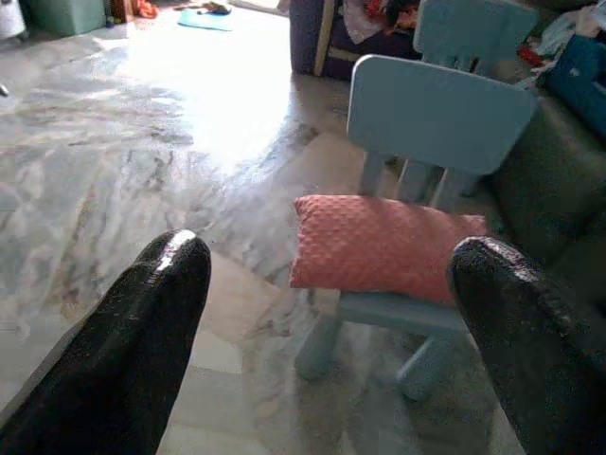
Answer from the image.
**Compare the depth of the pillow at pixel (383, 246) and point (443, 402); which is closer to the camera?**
The pillow at pixel (383, 246).

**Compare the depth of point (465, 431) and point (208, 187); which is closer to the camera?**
Point (465, 431).

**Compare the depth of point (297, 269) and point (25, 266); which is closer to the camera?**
Point (297, 269).

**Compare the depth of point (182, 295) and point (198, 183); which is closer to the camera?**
Point (182, 295).

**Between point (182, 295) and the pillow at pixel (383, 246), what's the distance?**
68.6 cm.

